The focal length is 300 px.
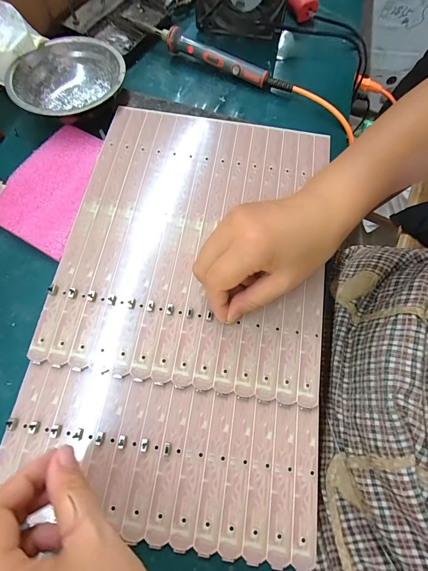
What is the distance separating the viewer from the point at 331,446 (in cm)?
34.5

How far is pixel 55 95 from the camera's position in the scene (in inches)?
15.04

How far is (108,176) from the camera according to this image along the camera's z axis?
1.017 ft

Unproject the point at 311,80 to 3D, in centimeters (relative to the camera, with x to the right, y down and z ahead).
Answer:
(14.4, -30.1, 44.7)

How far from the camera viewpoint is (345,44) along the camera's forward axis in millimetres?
423

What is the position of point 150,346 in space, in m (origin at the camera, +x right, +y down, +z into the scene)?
(-0.054, 0.051, 0.256)

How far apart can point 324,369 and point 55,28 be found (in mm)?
558

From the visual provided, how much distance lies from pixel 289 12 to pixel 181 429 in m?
0.58

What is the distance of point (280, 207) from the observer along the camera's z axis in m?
0.22

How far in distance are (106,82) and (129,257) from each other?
257mm

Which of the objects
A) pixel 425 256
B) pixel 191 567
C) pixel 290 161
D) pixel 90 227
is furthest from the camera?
pixel 425 256

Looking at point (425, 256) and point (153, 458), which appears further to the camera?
point (425, 256)

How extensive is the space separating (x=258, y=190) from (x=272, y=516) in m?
0.28

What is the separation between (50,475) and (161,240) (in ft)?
0.64

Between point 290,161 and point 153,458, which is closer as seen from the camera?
point 153,458

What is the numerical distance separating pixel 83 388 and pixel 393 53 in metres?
1.52

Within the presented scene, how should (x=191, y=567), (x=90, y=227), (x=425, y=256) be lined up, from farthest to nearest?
(x=425, y=256), (x=90, y=227), (x=191, y=567)

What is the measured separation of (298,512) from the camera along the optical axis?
22.3 centimetres

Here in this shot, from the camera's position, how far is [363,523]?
31.2 centimetres

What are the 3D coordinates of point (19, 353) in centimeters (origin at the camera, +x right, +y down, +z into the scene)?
(-16.7, 5.8, 26.2)

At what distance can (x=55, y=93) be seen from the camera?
38.3 cm

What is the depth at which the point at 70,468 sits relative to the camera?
0.18m

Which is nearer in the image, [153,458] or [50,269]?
[153,458]
